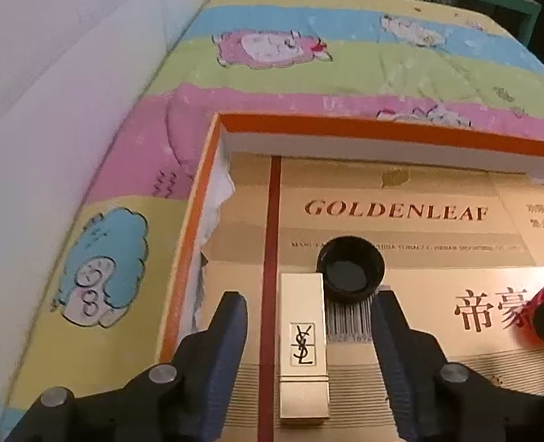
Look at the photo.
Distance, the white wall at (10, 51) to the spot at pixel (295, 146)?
Close to 173 mm.
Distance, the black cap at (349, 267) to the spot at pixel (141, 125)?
Close to 190 mm.
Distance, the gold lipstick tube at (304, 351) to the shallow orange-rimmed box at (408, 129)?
Close to 150 mm.
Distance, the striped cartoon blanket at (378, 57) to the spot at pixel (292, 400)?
Close to 338 mm.
